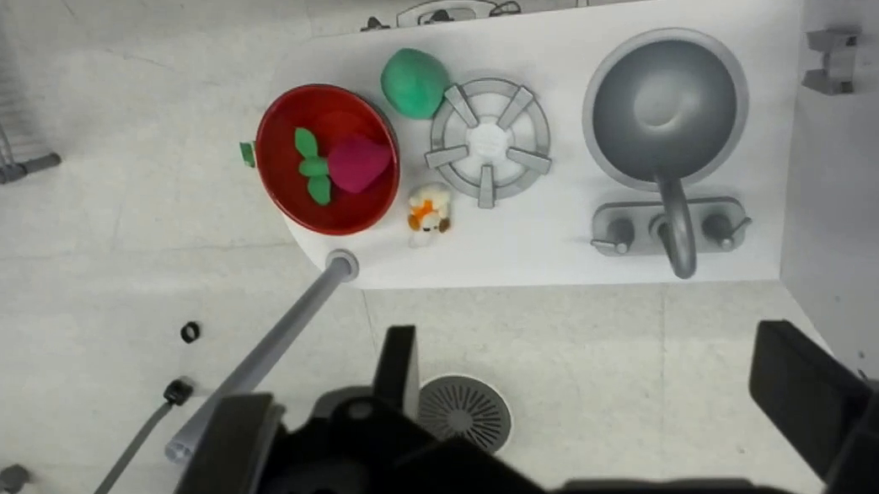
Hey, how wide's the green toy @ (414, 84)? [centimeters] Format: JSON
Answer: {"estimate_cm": 6.7}
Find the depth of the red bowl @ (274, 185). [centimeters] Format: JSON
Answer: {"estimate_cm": 67.9}
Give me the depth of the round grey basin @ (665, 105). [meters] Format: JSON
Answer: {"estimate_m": 0.638}
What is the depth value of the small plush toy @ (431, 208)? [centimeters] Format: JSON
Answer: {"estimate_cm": 69.9}
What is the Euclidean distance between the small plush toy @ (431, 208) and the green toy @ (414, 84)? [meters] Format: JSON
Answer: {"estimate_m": 0.139}
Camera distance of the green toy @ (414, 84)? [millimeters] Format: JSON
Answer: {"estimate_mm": 621}
